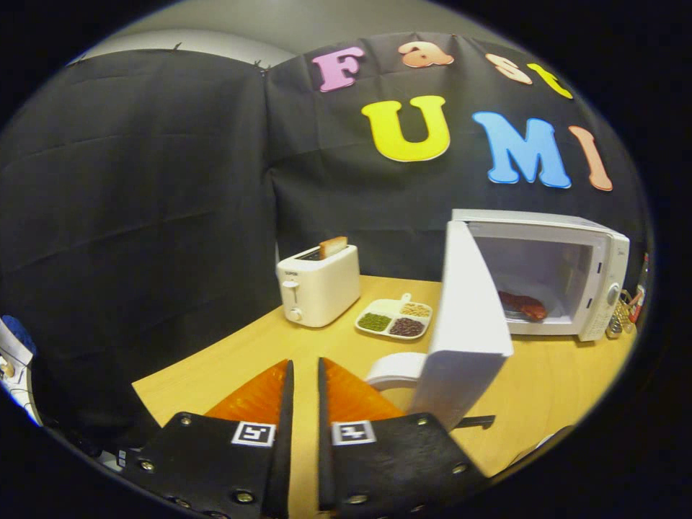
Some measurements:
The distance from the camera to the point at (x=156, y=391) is 9 inches.
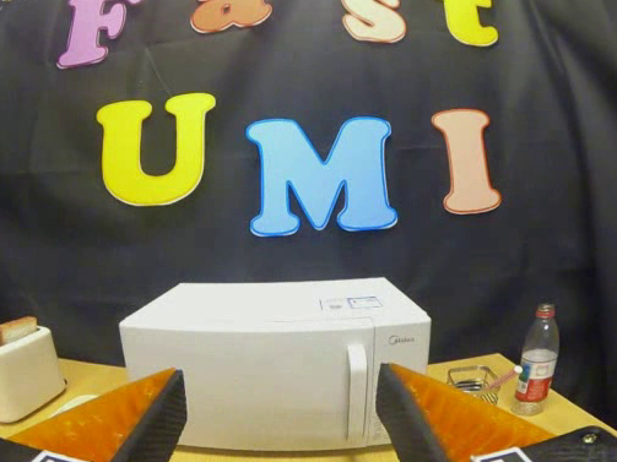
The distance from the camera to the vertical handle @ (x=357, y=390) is 18 inches.
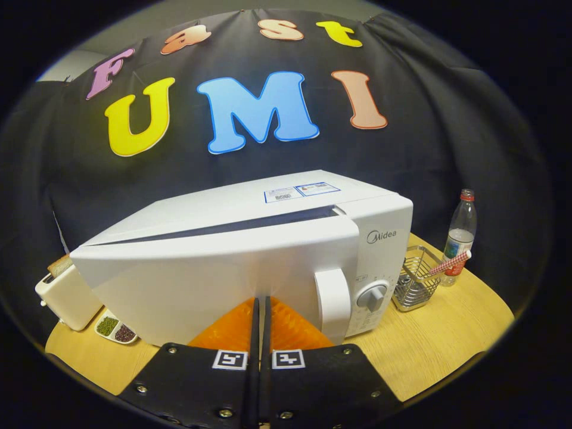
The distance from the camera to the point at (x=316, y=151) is 22 inches.
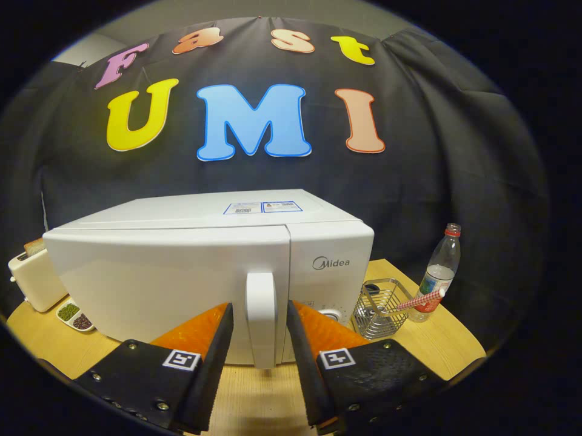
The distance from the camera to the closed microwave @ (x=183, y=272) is 5 inches.
